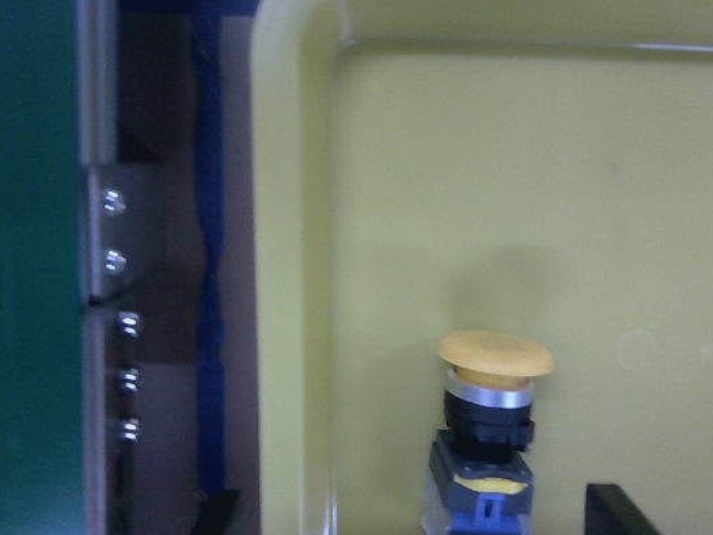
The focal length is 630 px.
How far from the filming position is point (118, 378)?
16.9 cm

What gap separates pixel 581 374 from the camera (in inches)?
9.26

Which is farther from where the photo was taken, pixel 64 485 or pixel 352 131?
pixel 352 131

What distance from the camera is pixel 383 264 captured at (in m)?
0.226

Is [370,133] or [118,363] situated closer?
[118,363]

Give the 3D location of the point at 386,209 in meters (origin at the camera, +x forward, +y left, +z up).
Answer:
(0.223, -0.011, 0.021)

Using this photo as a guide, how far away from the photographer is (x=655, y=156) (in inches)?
8.80

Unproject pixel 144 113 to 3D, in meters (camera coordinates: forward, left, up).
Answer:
(0.216, 0.072, 0.053)

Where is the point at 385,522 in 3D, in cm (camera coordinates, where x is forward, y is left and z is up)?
(24.1, -1.1, -9.9)

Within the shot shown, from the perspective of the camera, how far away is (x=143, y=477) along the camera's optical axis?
0.234 metres

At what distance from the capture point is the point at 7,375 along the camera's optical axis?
0.155 m

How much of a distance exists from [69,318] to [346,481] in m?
0.127

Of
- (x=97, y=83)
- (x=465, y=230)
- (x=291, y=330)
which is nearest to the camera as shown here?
(x=97, y=83)

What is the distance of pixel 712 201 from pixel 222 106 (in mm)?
179

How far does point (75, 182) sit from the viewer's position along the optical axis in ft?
0.492

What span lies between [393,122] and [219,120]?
0.196 feet

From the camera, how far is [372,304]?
0.229m

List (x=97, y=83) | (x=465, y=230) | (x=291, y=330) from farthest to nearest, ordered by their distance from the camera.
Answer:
(x=465, y=230), (x=291, y=330), (x=97, y=83)

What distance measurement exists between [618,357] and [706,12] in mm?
122

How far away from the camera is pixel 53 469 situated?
159 mm

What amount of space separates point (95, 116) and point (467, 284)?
135 mm

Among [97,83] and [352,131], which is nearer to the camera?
[97,83]
